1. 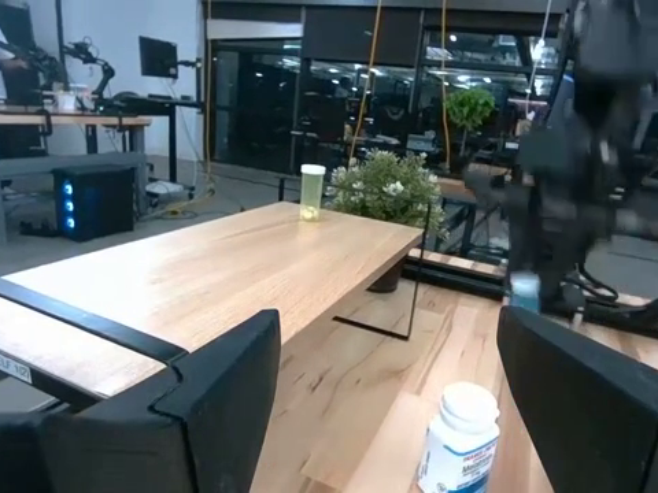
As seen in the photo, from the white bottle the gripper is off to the left.
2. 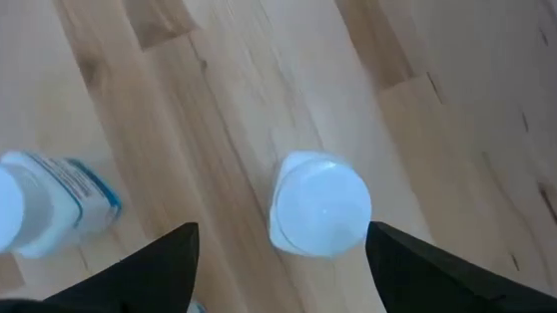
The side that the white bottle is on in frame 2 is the left.
